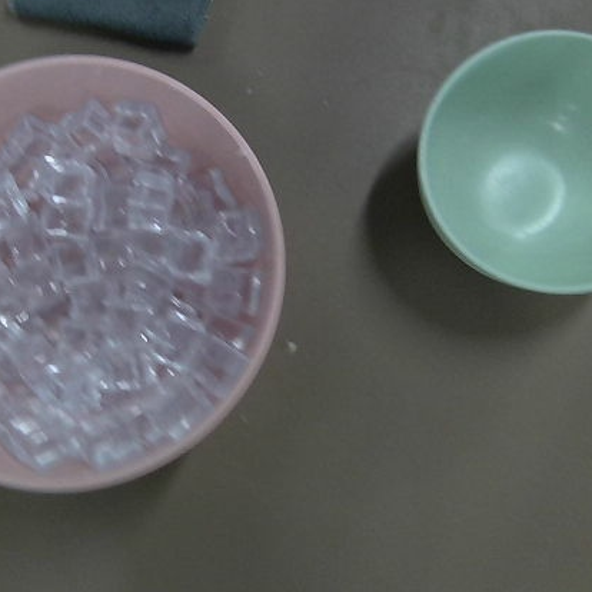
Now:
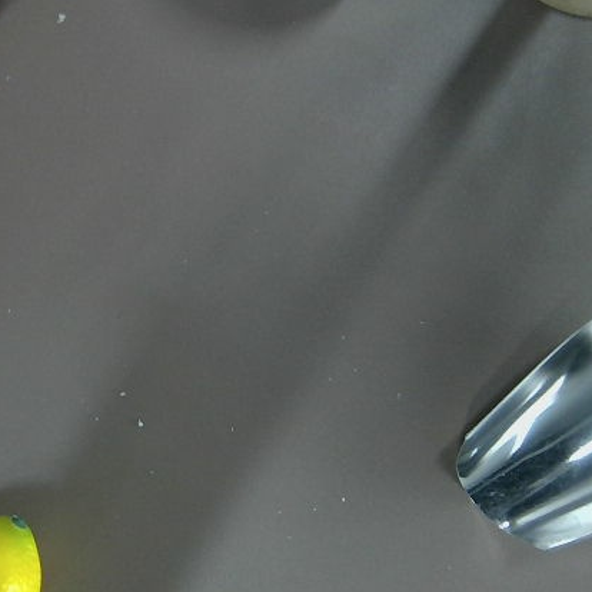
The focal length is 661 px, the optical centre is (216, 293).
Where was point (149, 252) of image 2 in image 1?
out of view
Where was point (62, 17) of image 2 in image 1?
[292, 346]
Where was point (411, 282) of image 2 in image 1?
out of view
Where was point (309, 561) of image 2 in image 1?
out of view
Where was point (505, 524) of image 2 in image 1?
out of view
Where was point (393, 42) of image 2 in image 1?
out of view
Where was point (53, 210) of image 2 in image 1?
[321, 564]
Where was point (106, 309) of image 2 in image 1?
out of view
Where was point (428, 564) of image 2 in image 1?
out of view
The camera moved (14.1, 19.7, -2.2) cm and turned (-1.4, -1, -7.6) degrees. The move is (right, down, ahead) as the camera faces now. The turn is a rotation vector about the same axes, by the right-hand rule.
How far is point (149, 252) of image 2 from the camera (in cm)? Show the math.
Same point in image 1: out of view, so can't triangulate
Estimated depth ~ 38.3 cm
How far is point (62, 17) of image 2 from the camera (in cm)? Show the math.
Same point in image 1: (292, 346)
Lens distortion: small
Corrected for the turn = (292, 346) rotated by (1.4, 1, 7.6) degrees = (297, 340)
Parallax in y = 340 - 17 = 323 px
Pixels from centre = 340 - 293 = 47 px
Depth = (focal length * move down - pixels from centre * move ahead) / parallax = (661 * 19.7 - 47 * (-2.2)) / 323 = (13021.7 - (-103.4)) / 323 = 13125.1 / 323 = 40.6 cm
